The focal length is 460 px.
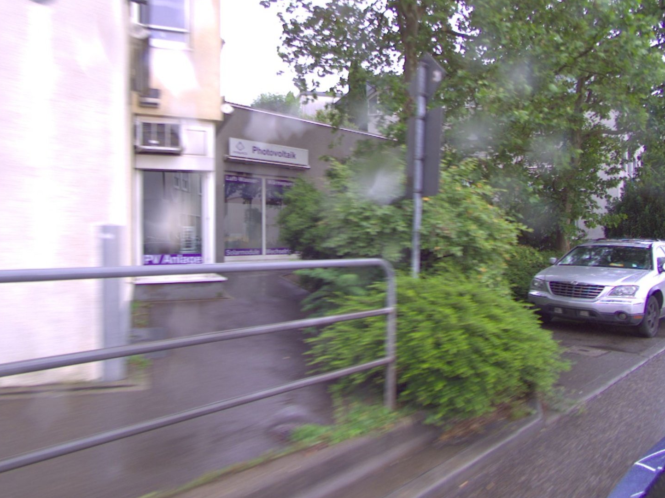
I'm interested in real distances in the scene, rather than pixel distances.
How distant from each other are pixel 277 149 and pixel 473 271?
388 inches

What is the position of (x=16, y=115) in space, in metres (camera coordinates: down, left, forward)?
(-1.01, 2.47, 3.32)

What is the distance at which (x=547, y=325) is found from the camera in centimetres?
906

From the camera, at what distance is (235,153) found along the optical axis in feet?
42.3

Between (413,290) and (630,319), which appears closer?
(413,290)

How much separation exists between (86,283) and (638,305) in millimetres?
8457

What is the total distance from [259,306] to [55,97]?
4232mm

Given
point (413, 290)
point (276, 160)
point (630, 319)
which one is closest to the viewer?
point (413, 290)

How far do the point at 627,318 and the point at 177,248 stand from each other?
769cm

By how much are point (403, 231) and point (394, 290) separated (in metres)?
0.72

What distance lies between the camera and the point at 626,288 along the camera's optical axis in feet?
27.6

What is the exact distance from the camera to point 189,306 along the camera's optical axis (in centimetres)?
725

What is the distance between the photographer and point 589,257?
10.8 m

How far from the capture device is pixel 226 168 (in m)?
13.0

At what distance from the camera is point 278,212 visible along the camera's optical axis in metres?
7.99

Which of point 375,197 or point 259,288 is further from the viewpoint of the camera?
point 259,288

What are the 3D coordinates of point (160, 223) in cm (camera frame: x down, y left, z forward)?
(-42, 293, 753)

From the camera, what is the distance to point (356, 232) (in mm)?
5008

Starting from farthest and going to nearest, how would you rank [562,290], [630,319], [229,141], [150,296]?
[229,141]
[562,290]
[630,319]
[150,296]

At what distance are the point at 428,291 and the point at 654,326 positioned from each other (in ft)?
20.6

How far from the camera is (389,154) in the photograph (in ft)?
17.6

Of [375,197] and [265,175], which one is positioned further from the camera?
[265,175]

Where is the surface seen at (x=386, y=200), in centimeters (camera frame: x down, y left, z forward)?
(-53, -59, 521)
